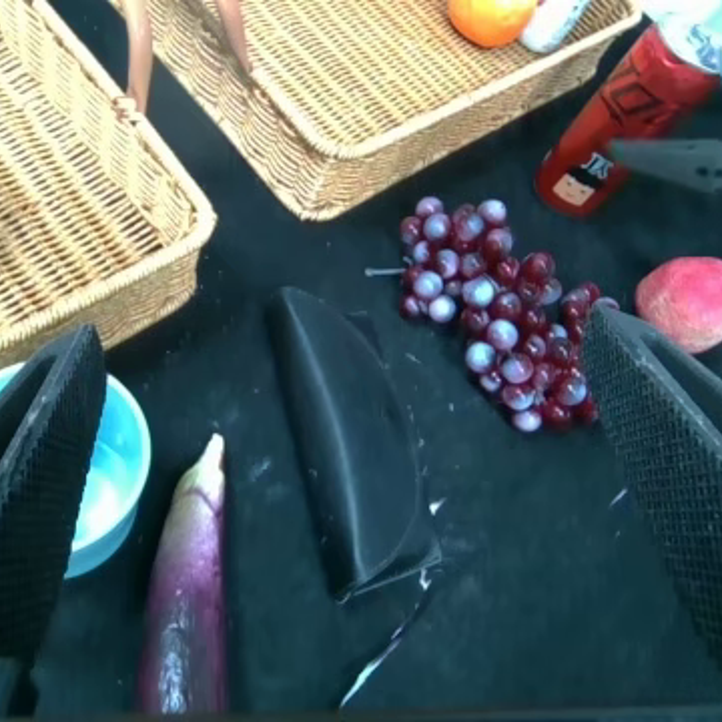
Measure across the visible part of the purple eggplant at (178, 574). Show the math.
Physical span ≈ 3.2 cm
Opposite edges: (153, 574), (221, 574)
Span in pixels = 221 - 153 = 68 px
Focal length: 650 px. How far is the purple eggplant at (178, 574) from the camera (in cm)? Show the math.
Distance from the camera = focal length × physical span / span in pixels = 650 × 3.2 / 68 = 30.6 cm
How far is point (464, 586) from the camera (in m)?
0.366
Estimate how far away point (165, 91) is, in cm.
47.6
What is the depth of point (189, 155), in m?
0.457
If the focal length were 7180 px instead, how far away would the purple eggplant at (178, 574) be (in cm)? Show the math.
Distance from the camera = focal length × physical span / span in pixels = 7180 × 3.2 / 68 = 337.9 cm
